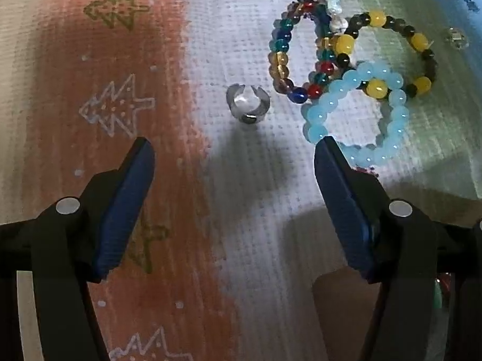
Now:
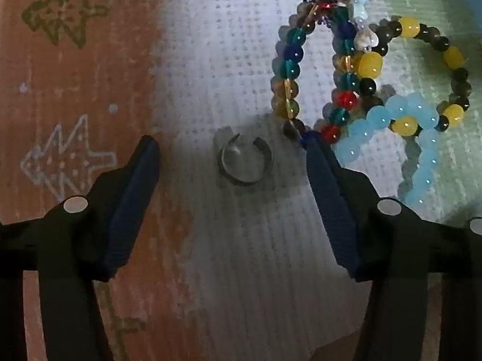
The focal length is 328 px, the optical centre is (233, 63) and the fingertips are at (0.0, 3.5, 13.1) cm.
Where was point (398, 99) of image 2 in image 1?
[366, 64]
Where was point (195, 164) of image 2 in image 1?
[212, 106]
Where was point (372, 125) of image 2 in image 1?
[347, 84]
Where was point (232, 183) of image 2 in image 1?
[240, 121]
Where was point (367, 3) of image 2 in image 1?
[342, 1]
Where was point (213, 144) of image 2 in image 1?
[226, 95]
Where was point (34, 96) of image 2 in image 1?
[93, 62]
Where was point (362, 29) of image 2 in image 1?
[334, 16]
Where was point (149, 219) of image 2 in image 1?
[176, 144]
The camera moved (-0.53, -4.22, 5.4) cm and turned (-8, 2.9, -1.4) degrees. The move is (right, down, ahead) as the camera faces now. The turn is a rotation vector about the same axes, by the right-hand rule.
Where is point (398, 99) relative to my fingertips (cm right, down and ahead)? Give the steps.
In image 1: (366, 64)
Lens distortion: significant, but it mostly cancels in the depth
Corrected for the turn = (366, 64) rotated by (8, -2.9, 1.4) degrees = (349, 21)
Shift in y = 21 − 99 = -78 px
Pixels from centre = 21 − 63 = -42 px
Depth = (focal length × move down − pixels from centre × move ahead) ÷ shift = (328 × (-4.22) − (-42) × 5.4) ÷ (-78) = (-1384.16 − (-226.8)) ÷ (-78) = -1157.36 ÷ (-78) = 14.8 cm
Right of the camera ≈ 8.2 cm
Down from the camera ≈ 1.7 cm
From the fingertips = (right, down, depth) − fingertips = (8.2, 1.7, 14.8) − (0.0, 3.5, 13.1) = (8.2, -1.8, 1.7) cm
Between the fingers? no
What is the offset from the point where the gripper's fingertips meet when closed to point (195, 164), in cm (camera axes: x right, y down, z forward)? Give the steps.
In image 1: (212, 106)
Lens distortion: small
Corrected for the turn = (212, 106) rotated by (8, -2.9, 1.4) degrees = (195, 59)
Shift in y = 59 − 164 = -105 px
Pixels from centre = 59 − 63 = -4 px
Depth = (focal length × move down − pixels from centre × move ahead) ÷ shift = (328 × (-4.22) − (-4) × 5.4) ÷ (-105) = (-1384.16 − (-21.6)) ÷ (-105) = -1362.56 ÷ (-105) = 13.0 cm
Right of the camera = (x − centre x) × depth ÷ focal length = (195 − 233) × 13.0 ÷ 328 = -1.5 cm
Down from the camera = (y − centre y) × depth ÷ focal length = (164 − 63) × 13.0 ÷ 328 = 4.0 cm
From the fingertips = (right, down, depth) − fingertips = (-1.5, 4.0, 13.0) − (0.0, 3.5, 13.1) = (-1.5, 0.5, -0.1) cm
Between the fingers? yes
